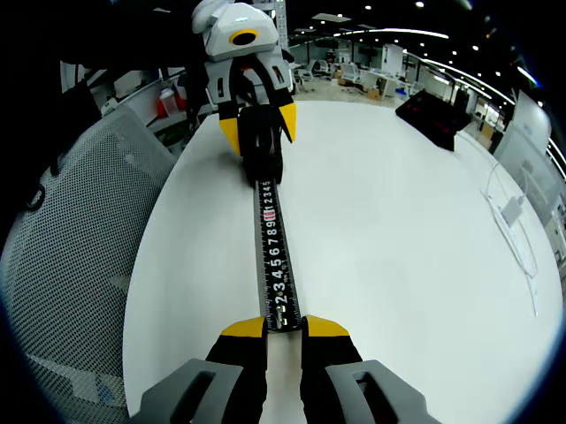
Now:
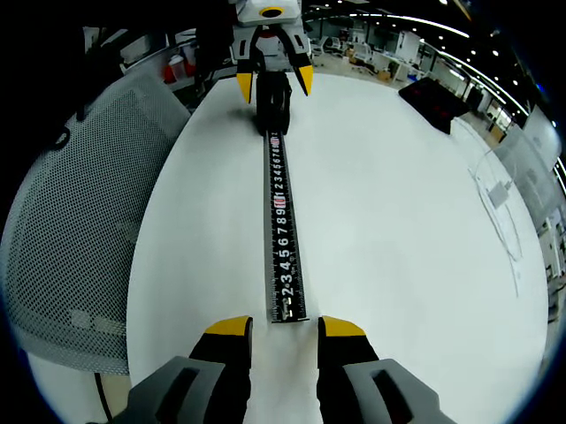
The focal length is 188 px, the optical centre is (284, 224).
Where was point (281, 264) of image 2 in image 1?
moved
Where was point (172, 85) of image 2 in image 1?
[163, 121]
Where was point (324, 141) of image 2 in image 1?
[322, 182]
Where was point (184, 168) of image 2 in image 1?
[169, 225]
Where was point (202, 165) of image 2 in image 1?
[187, 222]
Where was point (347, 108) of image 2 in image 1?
[343, 137]
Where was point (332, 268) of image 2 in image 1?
hidden
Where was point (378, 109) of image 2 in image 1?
[376, 133]
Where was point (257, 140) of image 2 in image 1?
[247, 187]
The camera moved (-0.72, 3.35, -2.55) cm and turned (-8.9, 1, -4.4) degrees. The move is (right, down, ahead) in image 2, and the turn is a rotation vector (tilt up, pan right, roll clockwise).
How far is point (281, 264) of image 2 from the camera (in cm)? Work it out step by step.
Match in image 1: it moved, so can't triangulate
Depth ≈ 14.1 cm
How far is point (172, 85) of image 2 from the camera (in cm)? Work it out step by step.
Match in image 1: (163, 121)
Lens distortion: too large to triangulate
Depth ≈ 79.1 cm
